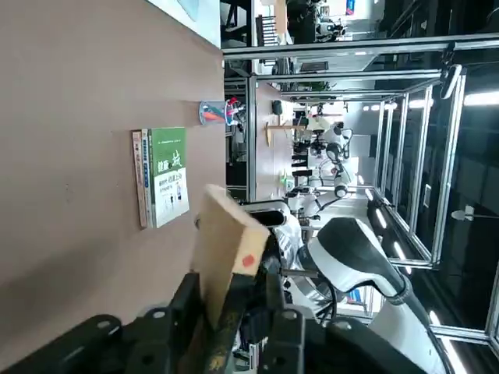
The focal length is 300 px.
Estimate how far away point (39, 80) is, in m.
0.45
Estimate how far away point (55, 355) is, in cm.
8.6
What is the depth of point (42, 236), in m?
0.47
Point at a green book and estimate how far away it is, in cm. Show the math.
Pixel: (167, 142)
Endpoints: (166, 128), (171, 219)
Span in the image = √((171 - 166)² + (219 - 128)²) = 91 px
Physical span ≈ 23.6 cm
Distance from the camera = focal length · physical span / span in the image = 300 · 23.6 / 91 = 77.8 cm
